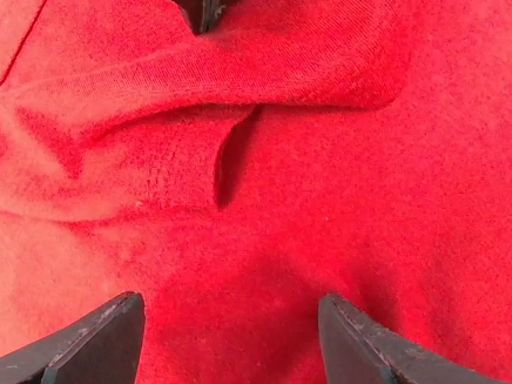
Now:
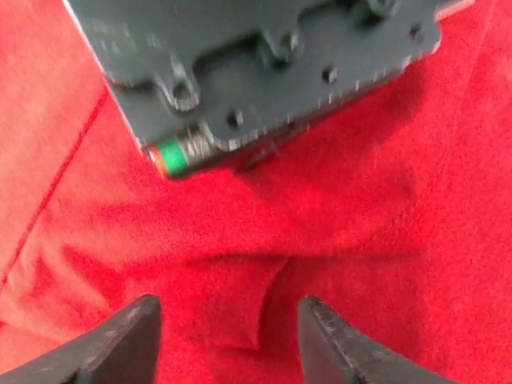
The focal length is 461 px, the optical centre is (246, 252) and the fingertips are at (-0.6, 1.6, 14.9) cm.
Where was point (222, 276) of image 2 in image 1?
[179, 132]
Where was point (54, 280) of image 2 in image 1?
[11, 148]
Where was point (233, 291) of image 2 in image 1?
[190, 148]
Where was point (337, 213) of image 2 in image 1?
[297, 58]
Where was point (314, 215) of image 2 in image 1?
[272, 62]
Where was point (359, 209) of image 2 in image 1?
[320, 51]
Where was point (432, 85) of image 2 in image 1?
out of view
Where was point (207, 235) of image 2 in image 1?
[163, 86]
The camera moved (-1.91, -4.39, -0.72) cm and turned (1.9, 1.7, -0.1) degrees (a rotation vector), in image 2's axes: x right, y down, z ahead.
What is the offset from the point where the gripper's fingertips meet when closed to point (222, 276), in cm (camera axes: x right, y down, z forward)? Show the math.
Same point in image 1: (179, 132)
Lens distortion: small
Corrected for the turn = (179, 132) rotated by (-1.9, -1.7, 0.1) degrees = (166, 148)
Parallax in y = 148 - 276 = -128 px
Pixels from centre = 148 - 252 = -104 px
Depth = (focal length × move down - pixels from centre × move ahead) / parallax = (461 × (-4.39) - (-104) × (-0.72)) / (-128) = (-2023.79 - 74.88) / (-128) = -2098.67 / (-128) = 16.4 cm
Right of the camera = (x - centre x) × depth / focal length = (222 - 246) × 16.4 / 461 = -0.9 cm
Down from the camera = (y - centre y) × depth / focal length = (276 - 252) × 16.4 / 461 = 0.9 cm
From the fingertips = (right, down, depth) - fingertips = (-0.9, 0.9, 16.4) - (-0.6, 1.6, 14.9) = (-0.3, -0.7, 1.5) cm
Between the fingers? maybe
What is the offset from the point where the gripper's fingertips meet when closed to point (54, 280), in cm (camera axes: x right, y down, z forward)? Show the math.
Same point in image 1: (11, 148)
Lens distortion: small
Corrected for the turn = (11, 148) rotated by (-1.9, -1.7, 0.1) degrees = (-5, 162)
Parallax in y = 162 - 280 = -118 px
Pixels from centre = 162 - 252 = -90 px
Depth = (focal length × move down - pixels from centre × move ahead) / parallax = (461 × (-4.39) - (-90) × (-0.72)) / (-118) = (-2023.79 - 64.8) / (-118) = -2088.59 / (-118) = 17.7 cm
Right of the camera = (x - centre x) × depth / focal length = (54 - 246) × 17.7 / 461 = -7.4 cm
Down from the camera = (y - centre y) × depth / focal length = (280 - 252) × 17.7 / 461 = 1.1 cm
From the fingertips = (right, down, depth) - fingertips = (-7.4, 1.1, 17.7) - (-0.6, 1.6, 14.9) = (-6.8, -0.5, 2.8) cm
Between the fingers? no
